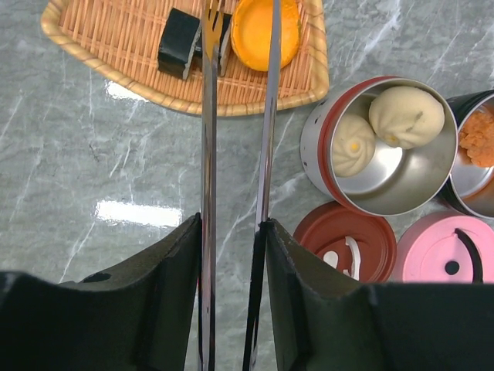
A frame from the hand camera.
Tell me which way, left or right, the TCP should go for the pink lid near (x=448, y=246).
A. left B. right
B
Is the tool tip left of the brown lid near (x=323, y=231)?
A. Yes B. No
A
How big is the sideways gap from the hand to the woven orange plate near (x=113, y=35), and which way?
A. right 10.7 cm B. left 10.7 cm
B
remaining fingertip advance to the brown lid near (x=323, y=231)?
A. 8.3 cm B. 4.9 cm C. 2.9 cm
A
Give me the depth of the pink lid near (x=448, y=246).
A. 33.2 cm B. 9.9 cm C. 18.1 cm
A
